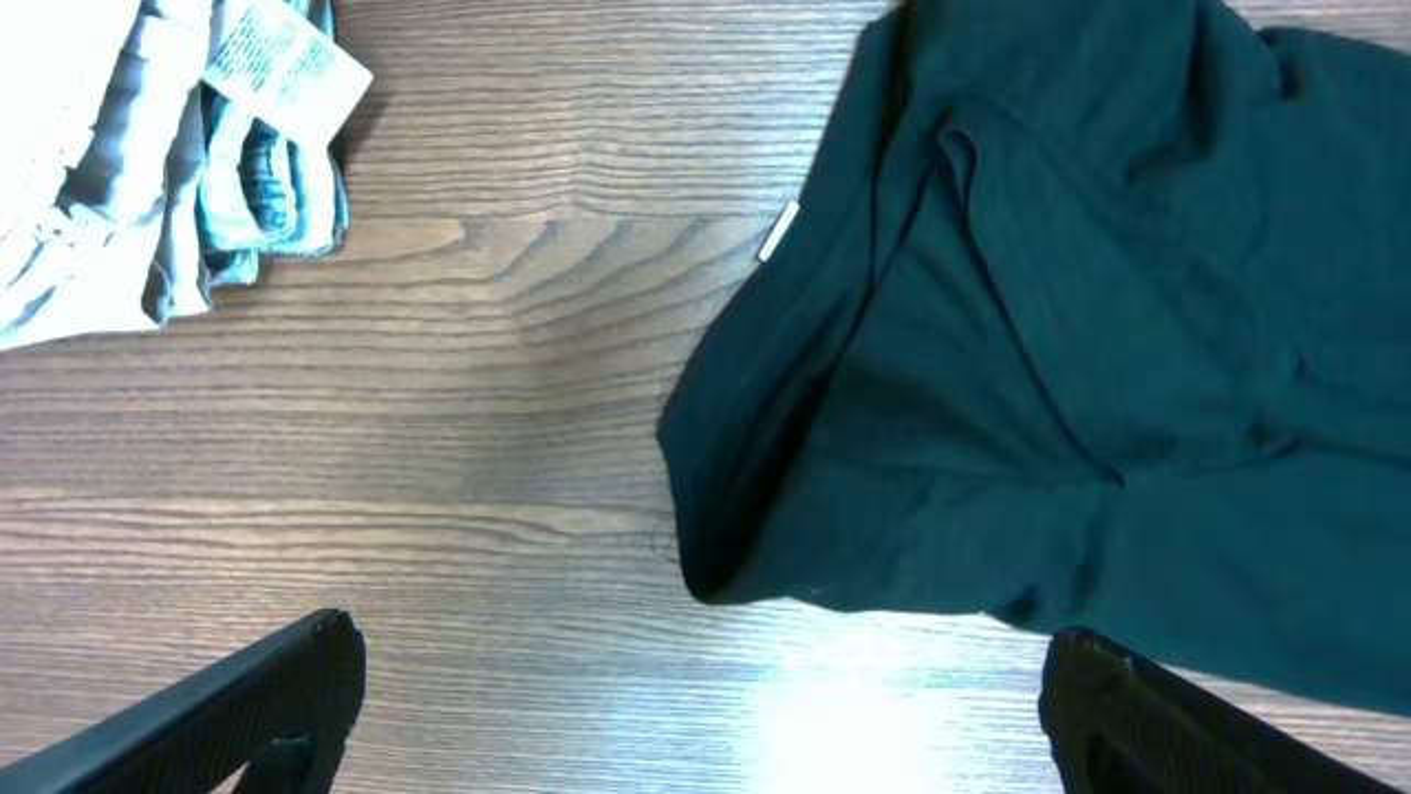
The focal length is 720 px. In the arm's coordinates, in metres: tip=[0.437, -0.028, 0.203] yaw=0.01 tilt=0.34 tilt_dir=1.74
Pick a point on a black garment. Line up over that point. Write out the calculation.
Black garment: at (1041, 406)
Going straight down, the gripper lands at: (732, 426)
Gap right in the picture ≈ 0.121 m
Gap up in the picture ≈ 0.012 m
Picture right, in the arm's axes = (cos(yaw), sin(yaw)) = (cos(0.01), sin(0.01)) = (1.000, 0.010)
Picture up, in the arm's axes = (-sin(yaw), cos(yaw)) = (-0.010, 1.000)
Move = gap right × picture right + gap up × picture up = 0.121 × (1.000, 0.010) + 0.012 × (-0.010, 1.000) = (0.121, 0.013) m
New position = tip + move = (0.437, -0.028) + (0.121, 0.013) = (0.558, -0.015) m
Distance to move = √(0.121² + 0.013²) = 0.122 m
Lined up before the move (within 0.02 m)? 0.122 ≥ 0.02, so no
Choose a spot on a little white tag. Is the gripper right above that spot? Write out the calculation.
Little white tag: at (281, 69)
Going straight down, the gripper lands at: (732, 426)
Gap right in the picture ≈ -0.155 m
Gap up in the picture ≈ 0.127 m
Picture right, in the arm's axes = (cos(yaw), sin(yaw)) = (cos(0.01), sin(0.01)) = (1.000, 0.010)
Picture up, in the arm's axes = (-sin(yaw), cos(yaw)) = (-0.010, 1.000)
Move = gap right × picture right + gap up × picture up = -0.155 × (1.000, 0.010) + 0.127 × (-0.010, 1.000) = (-0.156, 0.125) m
New position = tip + move = (0.437, -0.028) + (-0.156, 0.125) = (0.281, 0.097) m
Distance to move = √((-0.156)² + 0.125²) = 0.200 m
Lined up (within 0.02 m)? 0.200 ≥ 0.02, so no
